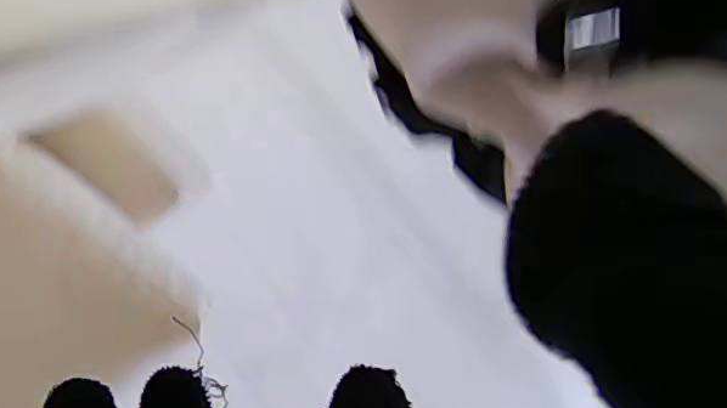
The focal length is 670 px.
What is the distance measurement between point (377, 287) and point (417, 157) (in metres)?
0.211

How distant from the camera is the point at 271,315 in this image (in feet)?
1.860

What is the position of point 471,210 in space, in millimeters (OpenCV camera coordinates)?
(122, 10, 851)

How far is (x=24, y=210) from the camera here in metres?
0.449

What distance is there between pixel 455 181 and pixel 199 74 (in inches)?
13.68

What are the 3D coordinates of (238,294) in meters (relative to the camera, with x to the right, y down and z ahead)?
(-0.105, 0.076, 0.553)

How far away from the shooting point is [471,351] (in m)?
0.731

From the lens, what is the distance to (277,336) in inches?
22.05

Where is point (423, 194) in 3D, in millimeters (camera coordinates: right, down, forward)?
(63, -9, 803)

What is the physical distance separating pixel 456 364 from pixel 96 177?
1.339 ft

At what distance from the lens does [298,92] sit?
0.748 metres

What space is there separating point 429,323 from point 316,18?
15.62 inches

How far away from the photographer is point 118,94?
57.3cm

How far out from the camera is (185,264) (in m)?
0.528

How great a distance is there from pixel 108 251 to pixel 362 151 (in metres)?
0.356

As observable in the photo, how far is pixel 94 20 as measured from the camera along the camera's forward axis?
1.842 ft

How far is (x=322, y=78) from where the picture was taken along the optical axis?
0.789 m
